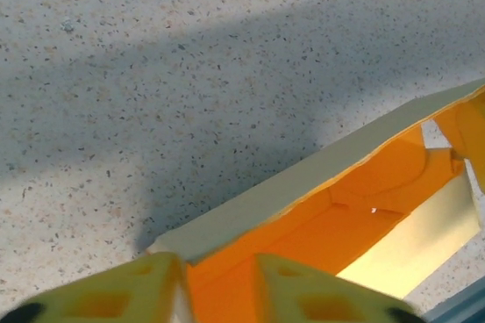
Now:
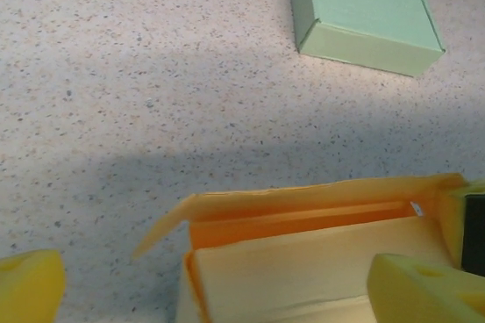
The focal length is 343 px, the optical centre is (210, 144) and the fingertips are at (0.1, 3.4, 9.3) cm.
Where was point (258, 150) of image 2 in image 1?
[214, 78]
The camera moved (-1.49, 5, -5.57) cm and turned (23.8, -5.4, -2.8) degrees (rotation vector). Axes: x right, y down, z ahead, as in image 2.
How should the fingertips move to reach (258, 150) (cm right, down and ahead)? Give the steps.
In image 1: (214, 78)
Lens distortion: small
Corrected for the turn = (214, 78) rotated by (-23.8, 5.4, 2.8) degrees = (247, 224)
Parallax in y = 224 - 150 = 74 px
Pixels from centre = 224 - 144 = 80 px
Depth = (focal length * move down - pixels from centre * move ahead) / parallax = (343 * 5 - 80 * (-5.57)) / 74 = (1715 - (-445.6)) / 74 = 2160.6 / 74 = 29.2 cm
Right of the camera = (x - centre x) * depth / focal length = (258 - 210) * 29.2 / 343 = 4.1 cm
Down from the camera = (y - centre y) * depth / focal length = (150 - 144) * 29.2 / 343 = 0.5 cm
Offset = (right, down, depth) - fingertips = (4.1, 0.5, 29.2) - (0.1, 3.4, 9.3) = (4.0, -2.9, 19.9) cm
Between the fingers? no
